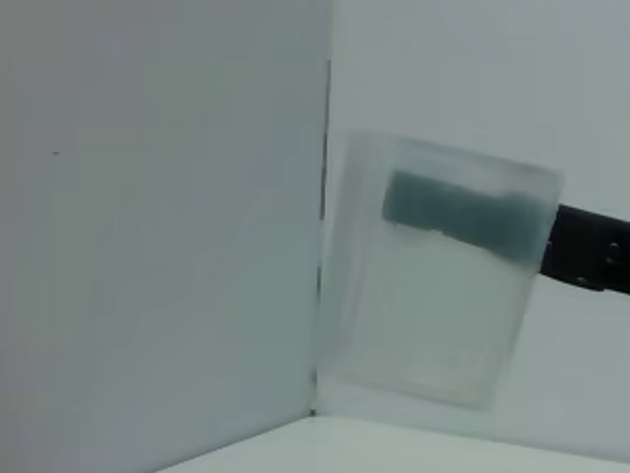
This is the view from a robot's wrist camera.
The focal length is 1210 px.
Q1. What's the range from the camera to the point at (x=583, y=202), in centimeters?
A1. 85.0 cm.

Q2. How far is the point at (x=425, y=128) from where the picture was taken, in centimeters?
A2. 89.8 cm.

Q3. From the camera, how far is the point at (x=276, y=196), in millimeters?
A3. 871 mm.

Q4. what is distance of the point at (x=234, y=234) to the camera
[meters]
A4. 0.827 m.

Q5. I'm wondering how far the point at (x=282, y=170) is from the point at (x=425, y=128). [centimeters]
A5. 11.1 cm.

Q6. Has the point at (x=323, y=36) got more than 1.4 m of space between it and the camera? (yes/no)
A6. No.

